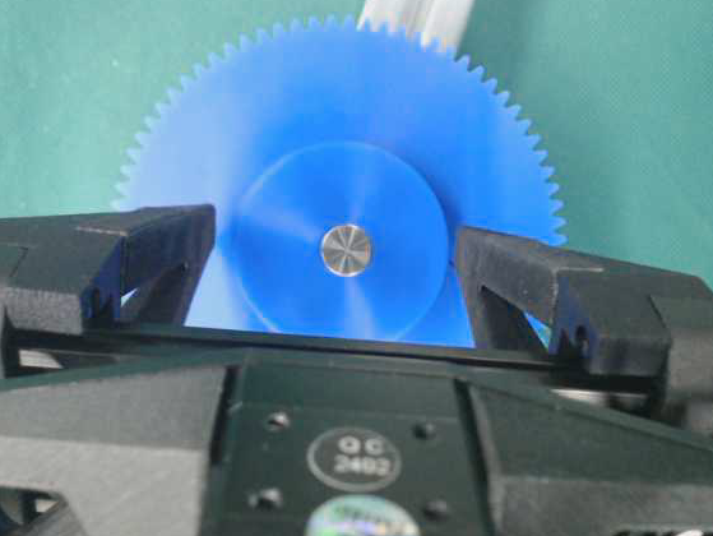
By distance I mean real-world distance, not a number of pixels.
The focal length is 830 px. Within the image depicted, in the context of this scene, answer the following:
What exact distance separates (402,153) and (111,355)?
104 millimetres

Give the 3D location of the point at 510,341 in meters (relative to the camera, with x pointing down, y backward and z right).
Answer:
(0.015, -0.166, 0.031)

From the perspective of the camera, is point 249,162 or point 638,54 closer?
point 249,162

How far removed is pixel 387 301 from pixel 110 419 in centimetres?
11.3

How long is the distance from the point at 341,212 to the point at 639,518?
0.119 m

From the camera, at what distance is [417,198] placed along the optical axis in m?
0.198

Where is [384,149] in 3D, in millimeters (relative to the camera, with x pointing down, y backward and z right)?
(-28, -200, 7)

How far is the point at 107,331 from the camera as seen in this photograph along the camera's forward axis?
0.122 metres

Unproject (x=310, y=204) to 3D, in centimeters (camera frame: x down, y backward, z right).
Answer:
(-1.5, -19.3, -1.1)

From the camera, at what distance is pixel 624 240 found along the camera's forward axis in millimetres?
270

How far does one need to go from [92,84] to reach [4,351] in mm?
163

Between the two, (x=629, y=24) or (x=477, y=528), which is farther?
(x=629, y=24)

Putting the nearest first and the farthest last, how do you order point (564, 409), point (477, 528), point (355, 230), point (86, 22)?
point (477, 528) → point (564, 409) → point (355, 230) → point (86, 22)

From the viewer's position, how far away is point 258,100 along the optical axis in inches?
7.82

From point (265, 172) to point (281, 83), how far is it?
0.022 m

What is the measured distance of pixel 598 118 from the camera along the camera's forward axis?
266 mm

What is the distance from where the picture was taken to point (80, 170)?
0.259m

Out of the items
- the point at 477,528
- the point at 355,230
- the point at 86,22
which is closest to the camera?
the point at 477,528

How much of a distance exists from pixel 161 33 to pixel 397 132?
0.316ft

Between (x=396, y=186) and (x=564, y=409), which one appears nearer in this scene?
(x=564, y=409)

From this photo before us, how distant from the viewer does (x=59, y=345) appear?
118mm

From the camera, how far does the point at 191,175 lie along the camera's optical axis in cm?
19.7

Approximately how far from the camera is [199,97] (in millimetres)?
198
